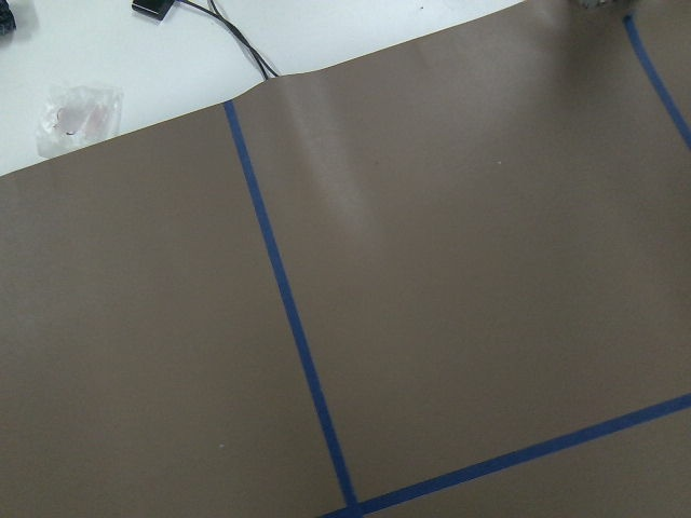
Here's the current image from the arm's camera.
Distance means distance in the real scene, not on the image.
how far the spot at x=435, y=319 from the spot at x=629, y=482
Tell me briefly.
Around 0.197 meters, point to point.

How far away from the viewer does the spot at x=435, y=319 sit? Tell me briefly.
I'd say 0.439 meters.

From the camera, how far is the spot at x=629, y=482? Tell me briefly.
Roughly 0.396 meters from the viewpoint.

Between the spot at x=43, y=424 and the spot at x=615, y=84, what's the distance? Tell me briefly.
That's roughly 0.616 meters.

Depth estimate for the spot at x=590, y=431, please. Tell me briefly.
Looks like 0.407 meters.

What's the z-distance of the spot at x=43, y=424 from the camera? Tell me briefly.
It's roughly 0.448 meters from the lens.

What's the depth to the spot at x=573, y=82? Tell me briefly.
Its depth is about 0.480 meters.

